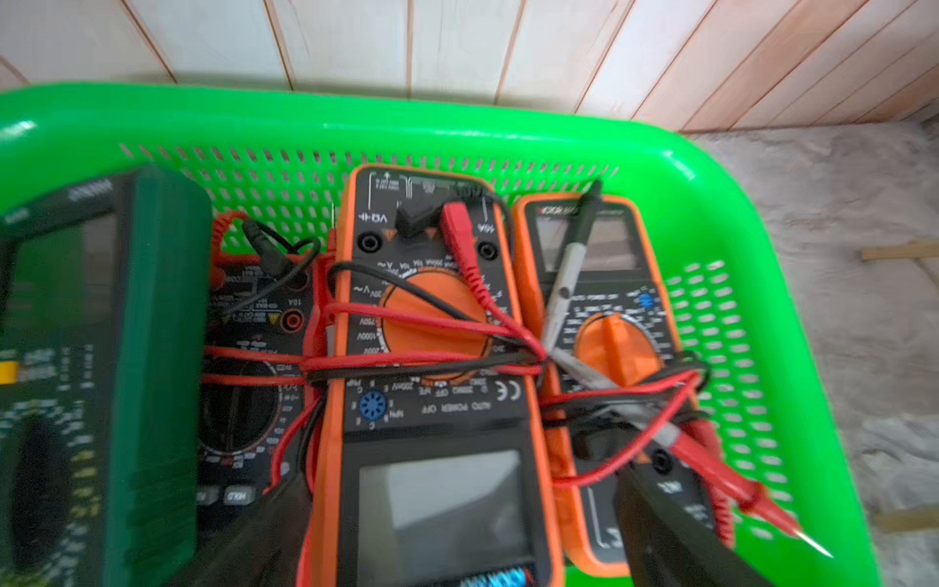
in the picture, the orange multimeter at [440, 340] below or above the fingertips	above
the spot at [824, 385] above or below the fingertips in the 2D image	above
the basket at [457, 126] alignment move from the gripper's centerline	left: 0 centimetres, then up: 9 centimetres
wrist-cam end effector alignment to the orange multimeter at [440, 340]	left: 1 centimetre, then up: 2 centimetres
